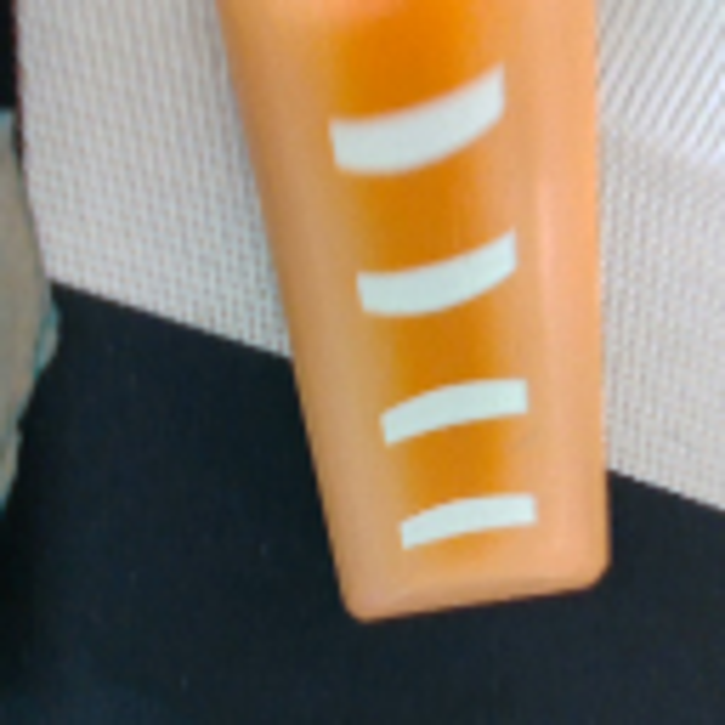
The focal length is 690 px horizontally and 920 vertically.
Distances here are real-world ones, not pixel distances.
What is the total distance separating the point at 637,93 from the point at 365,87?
0.051 meters

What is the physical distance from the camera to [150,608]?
164 mm

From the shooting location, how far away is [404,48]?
0.318 feet

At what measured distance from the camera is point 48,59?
129mm

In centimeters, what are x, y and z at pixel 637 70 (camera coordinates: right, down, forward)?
(4.6, -3.8, 11.7)

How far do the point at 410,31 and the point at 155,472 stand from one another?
9.4 centimetres

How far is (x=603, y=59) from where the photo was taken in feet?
0.385

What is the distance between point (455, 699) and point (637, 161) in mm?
102

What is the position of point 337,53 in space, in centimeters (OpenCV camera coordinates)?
(-0.3, -3.3, 9.8)

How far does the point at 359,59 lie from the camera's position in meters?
0.098

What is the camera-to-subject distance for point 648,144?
0.121 m

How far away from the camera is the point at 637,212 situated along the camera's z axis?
0.126 metres

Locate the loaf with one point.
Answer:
[455, 297]

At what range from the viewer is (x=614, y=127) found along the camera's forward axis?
12.1cm
